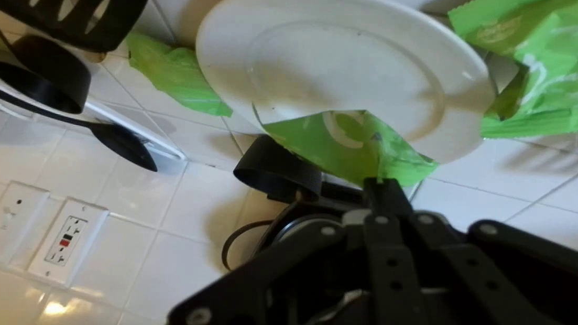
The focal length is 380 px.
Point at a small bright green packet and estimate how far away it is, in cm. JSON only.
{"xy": [337, 145], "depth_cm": 17.9}
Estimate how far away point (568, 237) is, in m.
0.442
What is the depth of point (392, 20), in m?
0.205
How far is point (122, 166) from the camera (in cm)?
61.5
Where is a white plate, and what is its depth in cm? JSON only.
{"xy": [316, 39], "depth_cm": 24.7}
